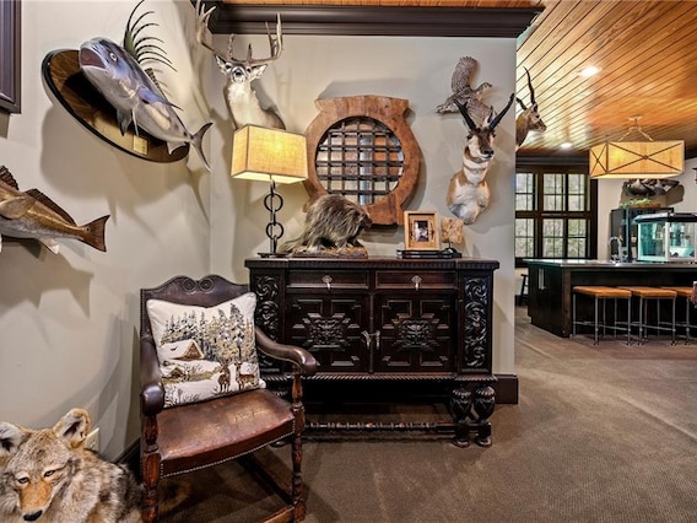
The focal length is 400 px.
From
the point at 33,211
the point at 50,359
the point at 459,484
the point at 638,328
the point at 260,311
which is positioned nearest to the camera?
the point at 33,211

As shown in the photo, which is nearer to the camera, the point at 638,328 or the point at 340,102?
the point at 340,102

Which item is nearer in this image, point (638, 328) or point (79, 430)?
point (79, 430)

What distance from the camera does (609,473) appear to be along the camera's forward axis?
1.94m

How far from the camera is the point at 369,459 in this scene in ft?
6.79

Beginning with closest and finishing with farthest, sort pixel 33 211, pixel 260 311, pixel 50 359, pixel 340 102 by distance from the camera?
pixel 33 211 → pixel 50 359 → pixel 260 311 → pixel 340 102

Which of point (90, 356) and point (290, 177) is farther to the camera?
point (290, 177)

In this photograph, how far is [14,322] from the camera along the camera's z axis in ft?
4.13

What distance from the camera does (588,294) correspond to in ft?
15.9

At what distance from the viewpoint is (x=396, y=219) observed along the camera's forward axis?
9.06 ft

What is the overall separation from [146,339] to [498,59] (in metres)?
2.77

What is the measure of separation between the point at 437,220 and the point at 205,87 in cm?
179

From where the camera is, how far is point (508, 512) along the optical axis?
166 centimetres

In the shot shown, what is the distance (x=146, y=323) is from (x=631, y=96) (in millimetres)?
5358

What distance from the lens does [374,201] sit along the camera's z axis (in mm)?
2781

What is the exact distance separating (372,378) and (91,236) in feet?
4.88

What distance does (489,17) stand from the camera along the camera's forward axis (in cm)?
270

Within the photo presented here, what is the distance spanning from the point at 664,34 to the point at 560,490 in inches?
139

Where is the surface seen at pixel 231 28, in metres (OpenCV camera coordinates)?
(-0.80, -1.60, 2.77)

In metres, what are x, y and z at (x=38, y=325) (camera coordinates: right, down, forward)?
(-1.04, 0.22, 1.36)

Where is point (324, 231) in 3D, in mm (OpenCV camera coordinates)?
(-142, -181, 2405)

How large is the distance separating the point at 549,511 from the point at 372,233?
1.84m

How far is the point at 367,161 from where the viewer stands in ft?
9.13
